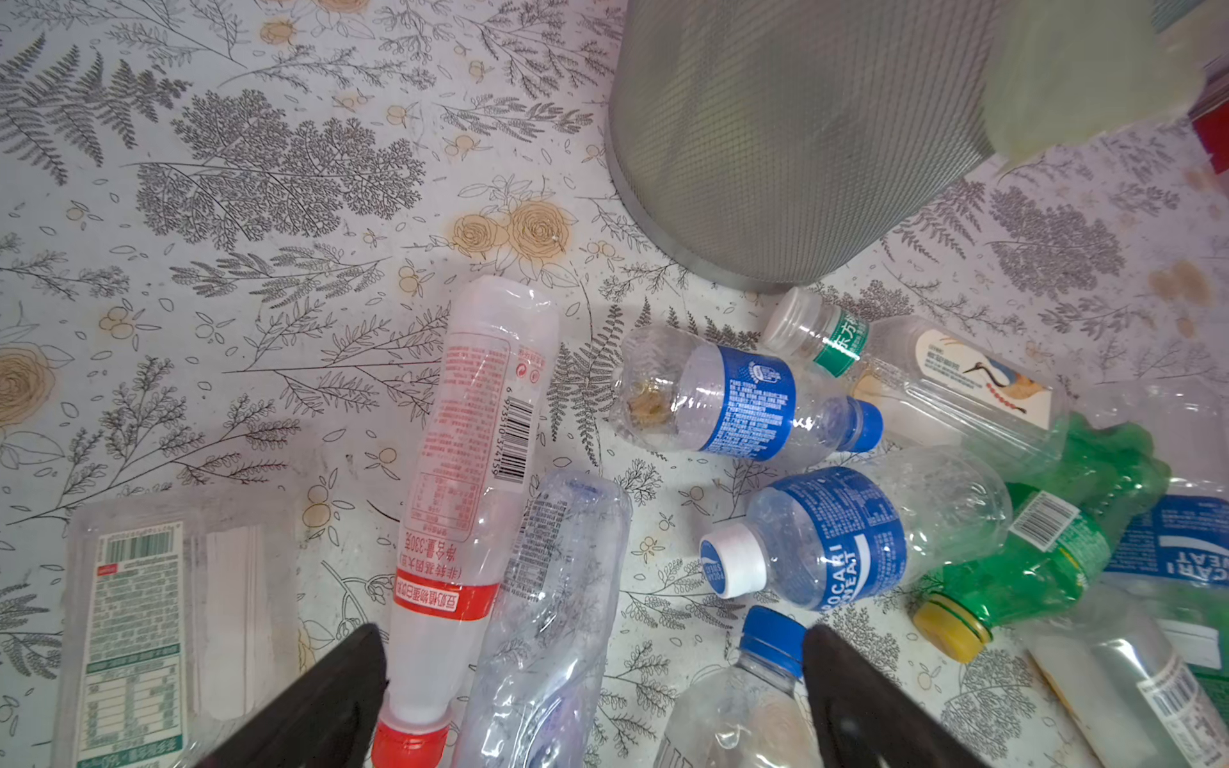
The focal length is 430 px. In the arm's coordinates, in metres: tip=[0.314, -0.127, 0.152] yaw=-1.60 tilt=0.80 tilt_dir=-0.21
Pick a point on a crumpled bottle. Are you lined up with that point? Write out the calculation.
Crumpled bottle: at (552, 598)
Spot straight below the gripper: (549, 603)
Gap right in the image ≈ 0.001 m
Gap up in the image ≈ 0.002 m
Image right, in the arm's axes = (cos(yaw), sin(yaw)) = (cos(-1.60), sin(-1.60)) = (-0.029, -1.000)
Image up, in the arm's axes = (-sin(yaw), cos(yaw)) = (1.000, -0.029)
Move = gap right · image right + gap up · image up = 0.001 · (-0.029, -1.000) + 0.002 · (1.000, -0.029) = (0.002, -0.001) m
New position = tip + move = (0.314, -0.127) + (0.002, -0.001) = (0.316, -0.128) m
Distance to move = √(0.002² + (-0.001)²) = 0.002 m
Lined up (within 0.02 m)? 0.002 < 0.02, so yes
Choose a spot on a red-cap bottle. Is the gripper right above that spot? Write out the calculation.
Red-cap bottle: at (465, 466)
Spot straight below the gripper: (549, 603)
Gap right in the image ≈ -0.040 m
Gap up in the image ≈ 0.053 m
Image right, in the arm's axes = (cos(yaw), sin(yaw)) = (cos(-1.60), sin(-1.60)) = (-0.029, -1.000)
Image up, in the arm's axes = (-sin(yaw), cos(yaw)) = (1.000, -0.029)
Move = gap right · image right + gap up · image up = -0.040 · (-0.029, -1.000) + 0.053 · (1.000, -0.029) = (0.054, 0.038) m
New position = tip + move = (0.314, -0.127) + (0.054, 0.038) = (0.368, -0.089) m
Distance to move = √(0.054² + 0.038²) = 0.066 m
Lined up (within 0.02 m)? 0.066 ≥ 0.02, so no
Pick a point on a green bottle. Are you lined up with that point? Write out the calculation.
Green bottle: at (1050, 552)
Spot straight below the gripper: (549, 603)
Gap right in the image ≈ 0.266 m
Gap up in the image ≈ 0.020 m
Image right, in the arm's axes = (cos(yaw), sin(yaw)) = (cos(-1.60), sin(-1.60)) = (-0.029, -1.000)
Image up, in the arm's axes = (-sin(yaw), cos(yaw)) = (1.000, -0.029)
Move = gap right · image right + gap up · image up = 0.266 · (-0.029, -1.000) + 0.020 · (1.000, -0.029) = (0.012, -0.267) m
New position = tip + move = (0.314, -0.127) + (0.012, -0.267) = (0.326, -0.394) m
Distance to move = √(0.012² + (-0.267)²) = 0.267 m
Lined up (within 0.02 m)? 0.267 ≥ 0.02, so no
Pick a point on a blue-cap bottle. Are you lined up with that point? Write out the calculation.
Blue-cap bottle: at (765, 665)
Spot straight below the gripper: (549, 603)
Gap right in the image ≈ 0.103 m
Gap up in the image ≈ -0.028 m
Image right, in the arm's axes = (cos(yaw), sin(yaw)) = (cos(-1.60), sin(-1.60)) = (-0.029, -1.000)
Image up, in the arm's axes = (-sin(yaw), cos(yaw)) = (1.000, -0.029)
Move = gap right · image right + gap up · image up = 0.103 · (-0.029, -1.000) + (-0.028) · (1.000, -0.029) = (-0.031, -0.102) m
New position = tip + move = (0.314, -0.127) + (-0.031, -0.102) = (0.283, -0.229) m
Distance to move = √((-0.031)² + (-0.102)²) = 0.107 m
Lined up (within 0.02 m)? 0.107 ≥ 0.02, so no
